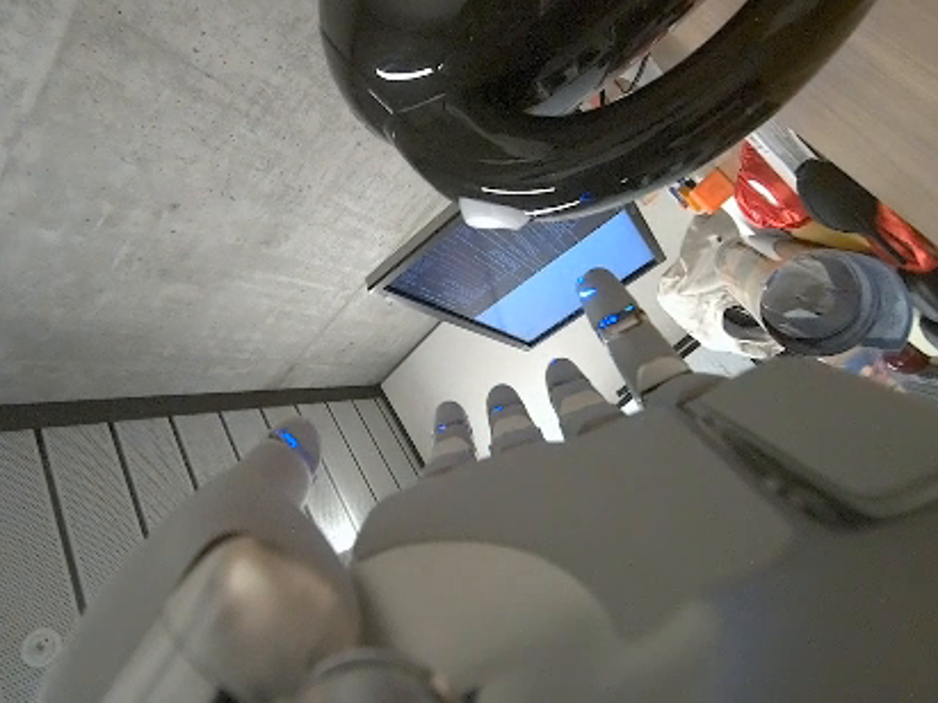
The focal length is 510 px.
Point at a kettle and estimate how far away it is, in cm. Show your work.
Position in the image: (589, 19)
Edge pixels: (325, 55), (831, 55)
Apparent size = 831 - 325 = 506 px
Actual size ≈ 17.2 cm
Depth = focal length · actual size / apparent size = 510 · 17.2 / 506 = 17.3 cm
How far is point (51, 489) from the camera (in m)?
1.285
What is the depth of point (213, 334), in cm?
160.5
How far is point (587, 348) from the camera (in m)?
2.148
